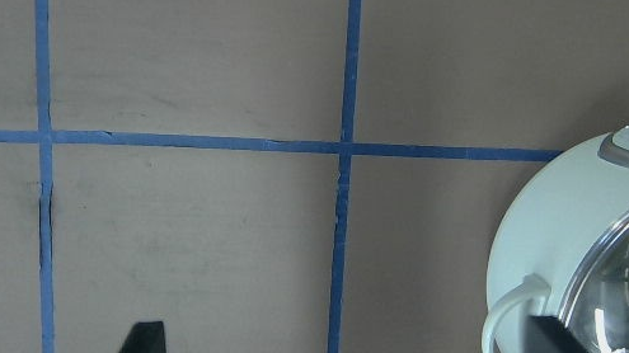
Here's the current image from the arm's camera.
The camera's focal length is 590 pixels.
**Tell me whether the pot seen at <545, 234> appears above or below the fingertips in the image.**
above

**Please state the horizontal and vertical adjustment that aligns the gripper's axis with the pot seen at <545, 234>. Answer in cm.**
right by 15.9 / down by 4.5

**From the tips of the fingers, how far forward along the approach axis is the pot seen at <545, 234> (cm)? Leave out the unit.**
23.6

